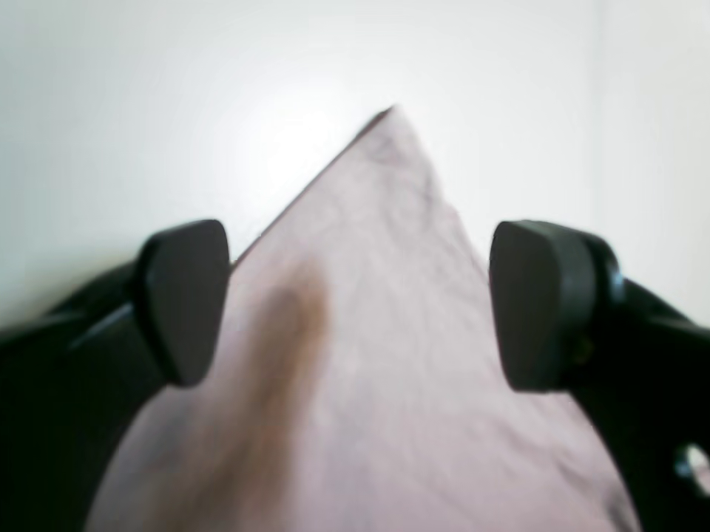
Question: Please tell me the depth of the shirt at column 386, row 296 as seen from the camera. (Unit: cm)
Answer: 20.9 cm

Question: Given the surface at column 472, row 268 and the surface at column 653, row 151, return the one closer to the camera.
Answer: the surface at column 472, row 268

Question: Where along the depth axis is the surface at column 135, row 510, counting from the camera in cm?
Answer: 16.1 cm

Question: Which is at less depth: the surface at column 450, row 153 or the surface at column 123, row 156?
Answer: the surface at column 123, row 156

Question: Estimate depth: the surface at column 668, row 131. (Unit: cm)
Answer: 31.8 cm

